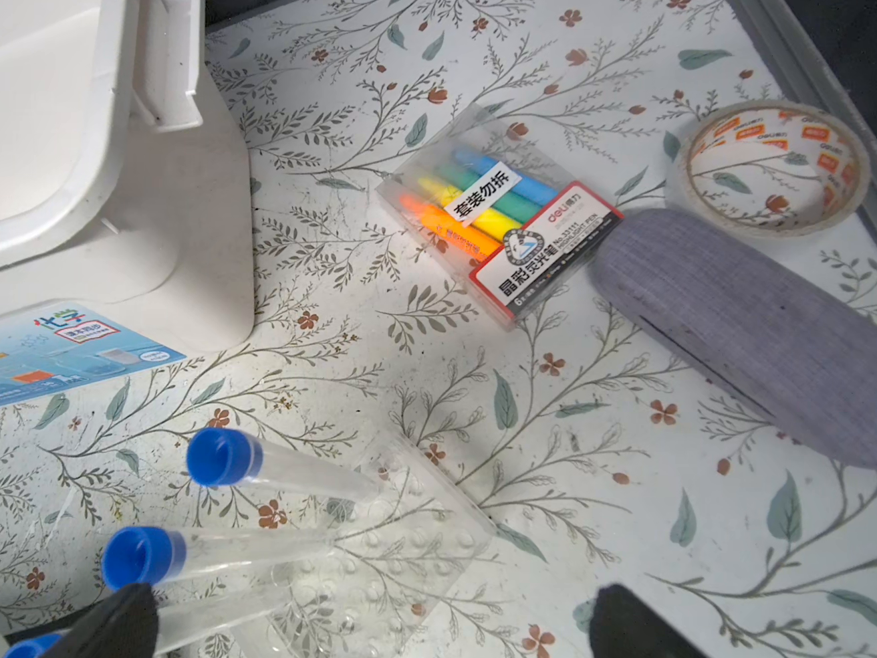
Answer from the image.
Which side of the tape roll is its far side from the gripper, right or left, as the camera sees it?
right
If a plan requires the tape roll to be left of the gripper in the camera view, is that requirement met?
no
